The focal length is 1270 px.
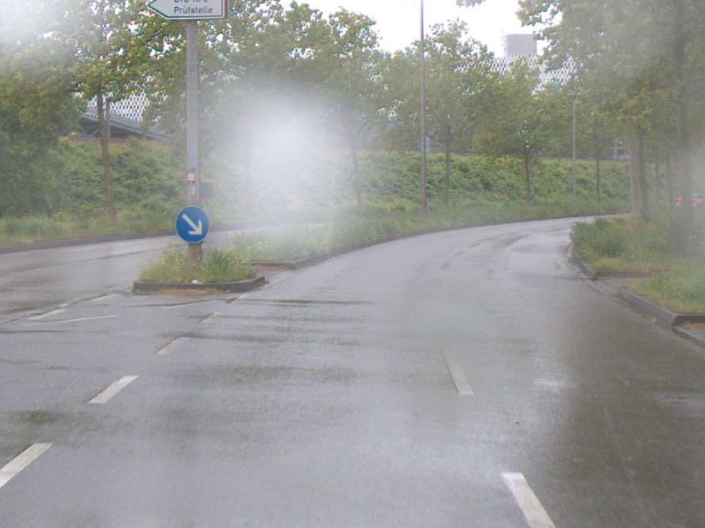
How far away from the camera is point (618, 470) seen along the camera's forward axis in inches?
286

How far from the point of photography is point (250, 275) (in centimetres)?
2119

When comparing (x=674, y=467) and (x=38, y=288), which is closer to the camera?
(x=674, y=467)

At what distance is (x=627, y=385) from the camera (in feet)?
34.4

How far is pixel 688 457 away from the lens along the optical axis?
770 centimetres

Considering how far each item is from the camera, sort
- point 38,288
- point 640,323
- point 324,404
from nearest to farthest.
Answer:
point 324,404 → point 640,323 → point 38,288

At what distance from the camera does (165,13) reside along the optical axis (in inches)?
815

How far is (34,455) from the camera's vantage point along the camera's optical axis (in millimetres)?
7224

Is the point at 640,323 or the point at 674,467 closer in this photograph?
the point at 674,467

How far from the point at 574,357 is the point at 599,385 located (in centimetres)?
178

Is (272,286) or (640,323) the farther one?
(272,286)

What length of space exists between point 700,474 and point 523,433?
4.66 feet

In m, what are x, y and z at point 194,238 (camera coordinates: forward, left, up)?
(20.88, 2.59, 0.41)

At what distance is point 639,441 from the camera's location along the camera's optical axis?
322 inches

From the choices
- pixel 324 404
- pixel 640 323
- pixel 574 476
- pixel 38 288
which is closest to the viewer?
pixel 574 476

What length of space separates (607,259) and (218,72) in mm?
37329

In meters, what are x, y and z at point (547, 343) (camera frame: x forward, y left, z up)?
(13.43, -2.04, -0.79)

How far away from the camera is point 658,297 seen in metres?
18.3

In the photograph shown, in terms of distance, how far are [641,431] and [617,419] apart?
1.05ft

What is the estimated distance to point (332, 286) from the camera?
2114 centimetres

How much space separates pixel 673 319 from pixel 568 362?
5499mm

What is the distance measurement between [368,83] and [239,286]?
177 feet

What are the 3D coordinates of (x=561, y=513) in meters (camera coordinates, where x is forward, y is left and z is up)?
(6.30, -1.02, -1.16)
